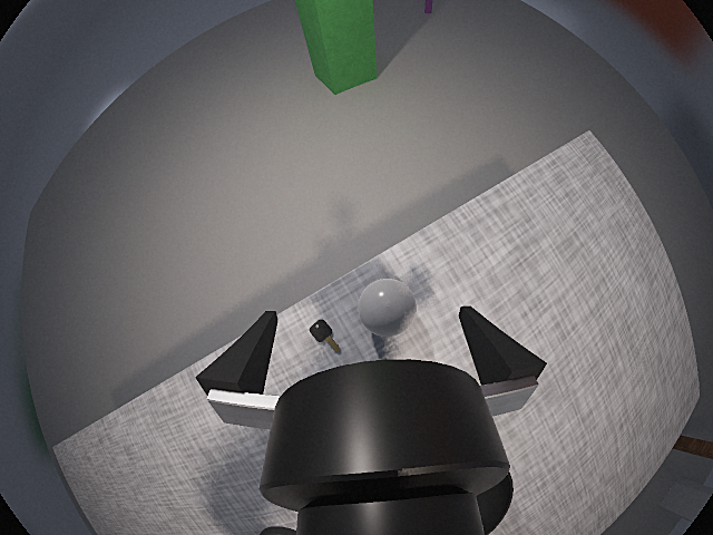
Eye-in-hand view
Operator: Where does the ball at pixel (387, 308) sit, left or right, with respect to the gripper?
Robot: right
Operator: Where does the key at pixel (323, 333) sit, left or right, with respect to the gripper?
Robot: left
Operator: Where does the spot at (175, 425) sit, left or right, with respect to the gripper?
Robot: left
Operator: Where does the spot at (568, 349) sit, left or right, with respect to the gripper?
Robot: right
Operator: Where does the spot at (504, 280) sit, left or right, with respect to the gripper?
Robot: right
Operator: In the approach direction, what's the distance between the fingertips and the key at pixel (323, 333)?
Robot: 10.5 centimeters
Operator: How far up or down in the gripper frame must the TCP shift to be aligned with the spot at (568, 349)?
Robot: down by 12.4 centimeters
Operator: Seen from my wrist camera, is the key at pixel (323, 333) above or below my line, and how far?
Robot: down by 11.0 centimeters
